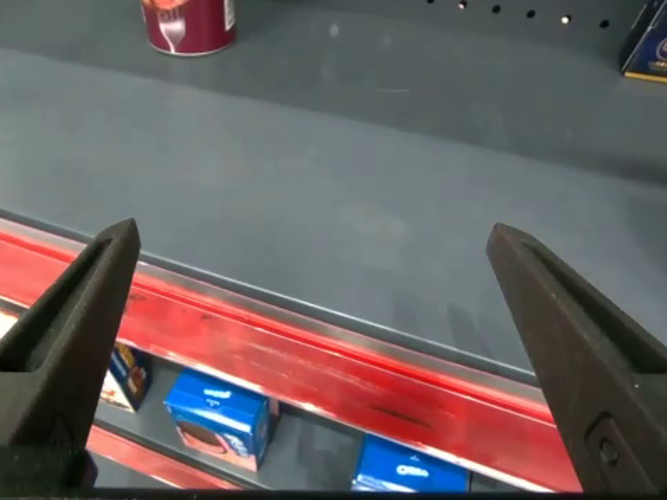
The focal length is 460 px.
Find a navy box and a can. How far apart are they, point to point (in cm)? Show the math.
Navy box: at (395, 470), depth ~ 38.7 cm
Can: at (192, 25), depth ~ 30.0 cm
Difference in the image plane ~ 36.9 cm
Depth difference = 38.7 - 30.0 = 8.7 cm
Distance = sqrt(difference in the image plane**2 + depth difference**2) = sqrt(36.9**2 + 8.7**2) = 37.9 cm
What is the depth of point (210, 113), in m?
0.263
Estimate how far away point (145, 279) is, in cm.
19.0
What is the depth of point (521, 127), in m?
0.256
